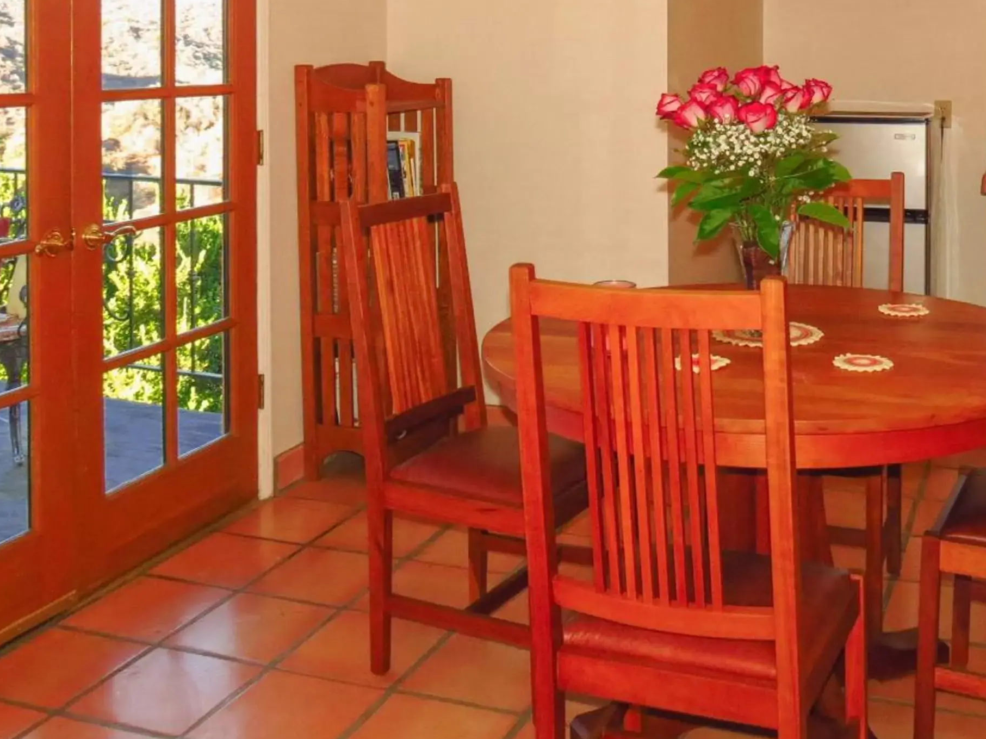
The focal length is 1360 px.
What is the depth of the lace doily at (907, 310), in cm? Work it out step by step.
Edge pixels: (878, 310), (929, 310)
True size ≈ 11.3 cm
Size in the image = 929 − 878 = 51 px
Distance = focal length × true size ÷ size in the image = 1360 × 11.3 ÷ 51 = 301.3 cm
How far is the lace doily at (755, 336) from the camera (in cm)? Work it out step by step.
Edge pixels: (714, 336), (823, 333)
True size ≈ 21.9 cm
Size in the image = √((823 − 714)² + (336 − 333)²) = 109 px
Distance = focal length × true size ÷ size in the image = 1360 × 21.9 ÷ 109 = 273.2 cm
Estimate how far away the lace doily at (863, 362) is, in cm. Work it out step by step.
Edge pixels: (832, 361), (893, 365)
True size ≈ 11.0 cm
Size in the image = √((893 − 832)² + (365 − 361)²) = 61 px
Distance = focal length × true size ÷ size in the image = 1360 × 11.0 ÷ 61 = 245.2 cm
